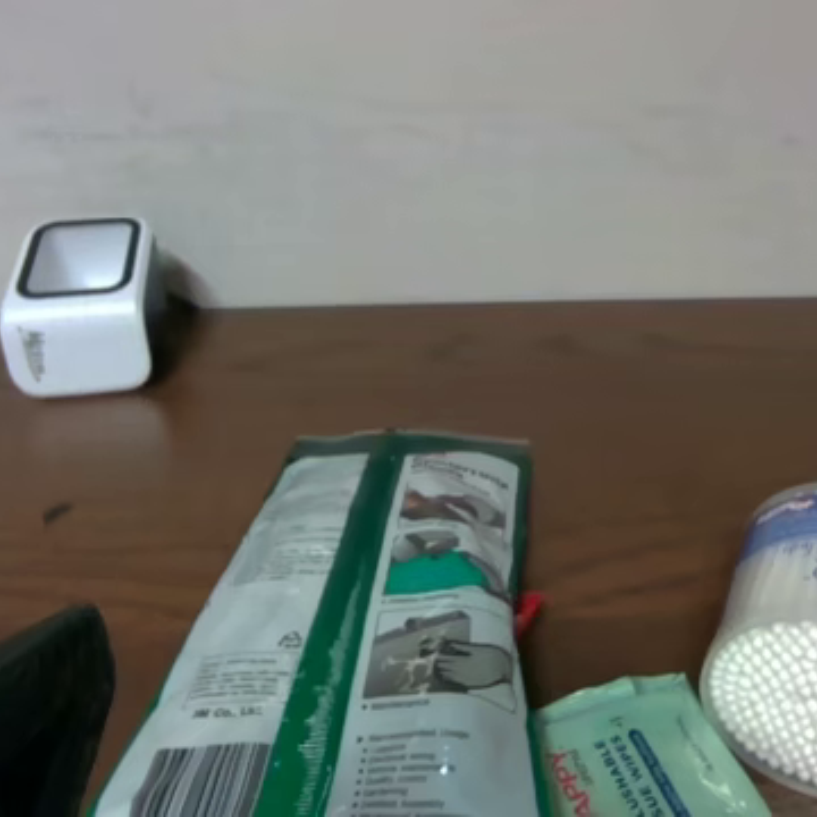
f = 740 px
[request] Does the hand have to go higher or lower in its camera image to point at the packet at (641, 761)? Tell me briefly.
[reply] Down, as the camera sees it.
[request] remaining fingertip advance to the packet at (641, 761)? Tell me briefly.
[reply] About 0.100 metres, forward only.
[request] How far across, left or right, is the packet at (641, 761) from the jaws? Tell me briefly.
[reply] From here, 0.054 metres to the right.
